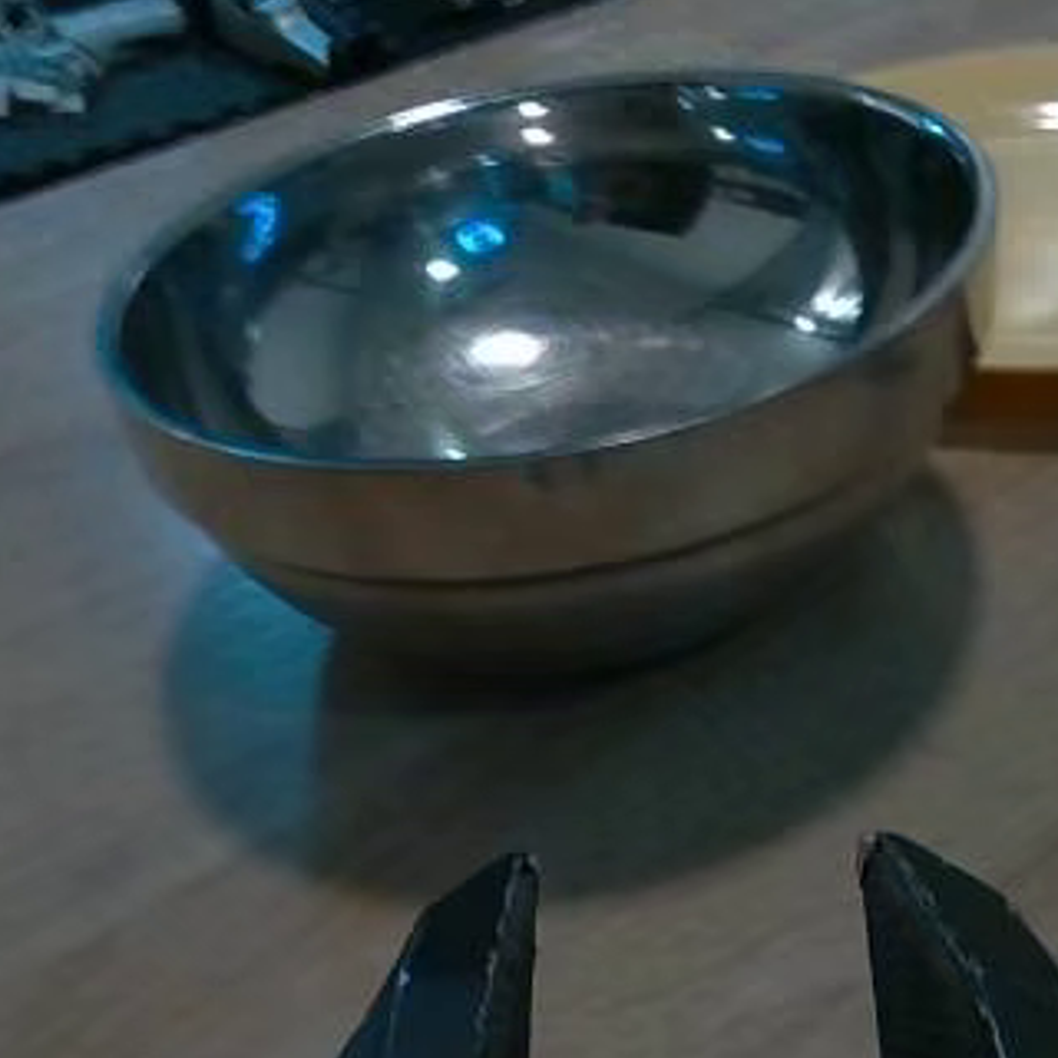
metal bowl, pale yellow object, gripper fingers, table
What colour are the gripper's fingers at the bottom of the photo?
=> The gripper's fingers are black.
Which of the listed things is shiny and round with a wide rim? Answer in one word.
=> Bowl
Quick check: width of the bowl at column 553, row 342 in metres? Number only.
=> 0.133
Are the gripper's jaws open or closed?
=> Open, holding nothing
